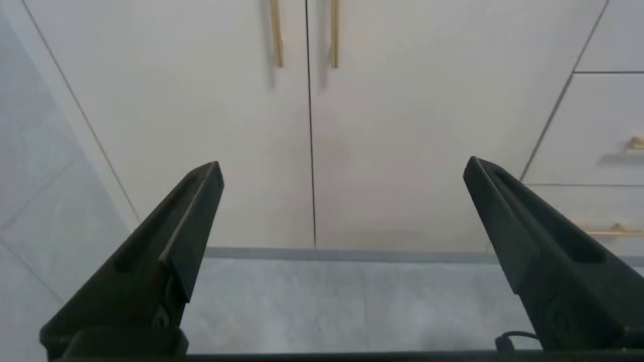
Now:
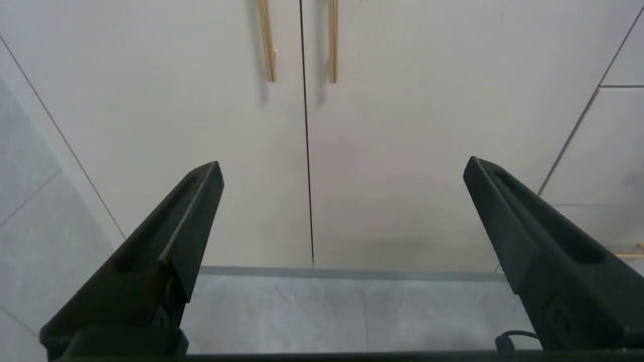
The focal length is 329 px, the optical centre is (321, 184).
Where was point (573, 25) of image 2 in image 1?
[547, 16]
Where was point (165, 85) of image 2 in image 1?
[182, 72]
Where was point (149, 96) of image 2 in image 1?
[167, 81]
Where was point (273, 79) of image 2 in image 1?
[280, 65]
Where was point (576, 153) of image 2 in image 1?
[556, 135]
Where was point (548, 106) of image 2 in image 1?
[529, 90]
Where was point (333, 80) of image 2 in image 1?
[335, 67]
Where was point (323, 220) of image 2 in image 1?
[325, 201]
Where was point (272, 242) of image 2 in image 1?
[276, 223]
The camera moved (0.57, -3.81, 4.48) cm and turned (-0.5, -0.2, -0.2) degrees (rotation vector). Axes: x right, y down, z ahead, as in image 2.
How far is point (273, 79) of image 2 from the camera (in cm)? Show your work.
Match in image 1: (280, 65)
Lens distortion: small
With the camera's turn undone = (280, 65) rotated by (0.5, 0.2, 0.2) degrees = (281, 62)
Disparity in y = 62 - 79 = -17 px
Pixels from centre = 62 - 184 = -122 px
Depth = (focal length * move down - pixels from centre * move ahead) / disparity = (329 * (-3.81) - (-122) * 4.48) / (-17) = (-1253.49 - (-546.56)) / (-17) = -706.93 / (-17) = 41.6 cm
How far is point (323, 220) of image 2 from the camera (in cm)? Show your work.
Match in image 1: (325, 201)
Lens distortion: small
With the camera's turn undone = (325, 201) rotated by (0.5, 0.2, 0.2) degrees = (326, 198)
Disparity in y = 198 - 220 = -22 px
Pixels from centre = 198 - 184 = 14 px
Depth = (focal length * move down - pixels from centre * move ahead) / disparity = (329 * (-3.81) - 14 * 4.48) / (-22) = (-1253.49 - 62.72) / (-22) = -1316.21 / (-22) = 59.8 cm
